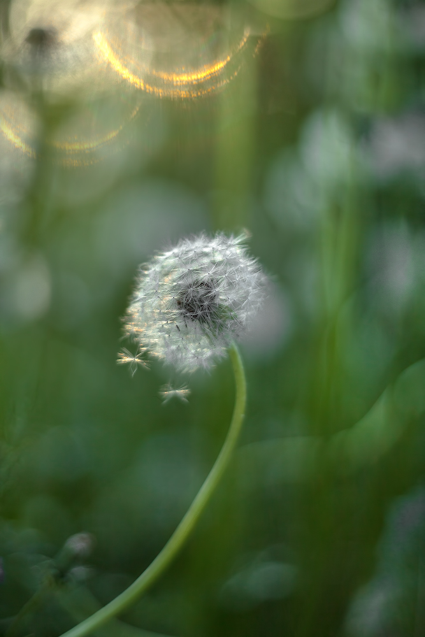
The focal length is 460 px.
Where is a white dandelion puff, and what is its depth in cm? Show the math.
Position in the image: (195, 300)
Edge pixels: (140, 347), (246, 251)
Apparent size = sqrt((246 - 140)^2 + (347 - 251)^2) = 143 px
Real size: about 4.1 cm
Depth = focal length * real size / apparent size = 460 * 4.1 / 143 = 13.2 cm
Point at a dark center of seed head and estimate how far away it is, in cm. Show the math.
Position in the image: (199, 302)
Edge pixels: (187, 287), (215, 323)
Apparent size = sqrt((215 - 187)^2 + (323 - 287)^2) = 46 px
Real size: about 1.3 cm
Depth = focal length * real size / apparent size = 460 * 1.3 / 46 = 13.0 cm
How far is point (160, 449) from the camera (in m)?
0.190
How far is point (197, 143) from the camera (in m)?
0.189
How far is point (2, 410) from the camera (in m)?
0.161
